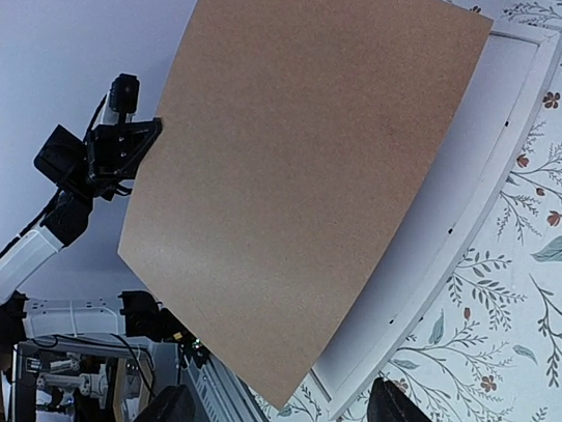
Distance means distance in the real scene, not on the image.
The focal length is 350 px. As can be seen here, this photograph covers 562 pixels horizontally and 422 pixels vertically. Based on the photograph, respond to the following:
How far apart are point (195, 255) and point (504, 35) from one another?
0.391m

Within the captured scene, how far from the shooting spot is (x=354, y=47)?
0.260 m

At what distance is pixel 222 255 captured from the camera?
1.142 ft

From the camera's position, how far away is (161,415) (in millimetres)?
73

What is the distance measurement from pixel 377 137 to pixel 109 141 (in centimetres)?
32.5

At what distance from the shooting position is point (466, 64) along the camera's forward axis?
216 millimetres

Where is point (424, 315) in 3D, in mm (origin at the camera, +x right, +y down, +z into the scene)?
(130, 94, 292)

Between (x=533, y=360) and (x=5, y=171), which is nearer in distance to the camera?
(x=533, y=360)

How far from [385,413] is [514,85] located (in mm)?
305

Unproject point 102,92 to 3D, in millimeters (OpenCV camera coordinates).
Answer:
(-369, -248, 642)

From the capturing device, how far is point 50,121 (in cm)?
60.8

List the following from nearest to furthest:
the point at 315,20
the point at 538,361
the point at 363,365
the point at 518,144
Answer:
the point at 538,361
the point at 518,144
the point at 315,20
the point at 363,365

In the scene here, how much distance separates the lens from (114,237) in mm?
754

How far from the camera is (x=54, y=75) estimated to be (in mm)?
581

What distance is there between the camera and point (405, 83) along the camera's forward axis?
242mm

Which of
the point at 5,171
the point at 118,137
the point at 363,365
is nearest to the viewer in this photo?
the point at 363,365

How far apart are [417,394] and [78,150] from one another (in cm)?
50.7

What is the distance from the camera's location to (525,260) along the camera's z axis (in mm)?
227

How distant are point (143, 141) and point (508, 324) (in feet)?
1.354

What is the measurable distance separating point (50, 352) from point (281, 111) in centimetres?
106.6

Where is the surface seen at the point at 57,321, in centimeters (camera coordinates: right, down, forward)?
(-39.5, 19.4, 51.7)

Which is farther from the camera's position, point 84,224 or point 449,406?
point 84,224

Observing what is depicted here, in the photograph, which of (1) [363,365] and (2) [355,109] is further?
(1) [363,365]
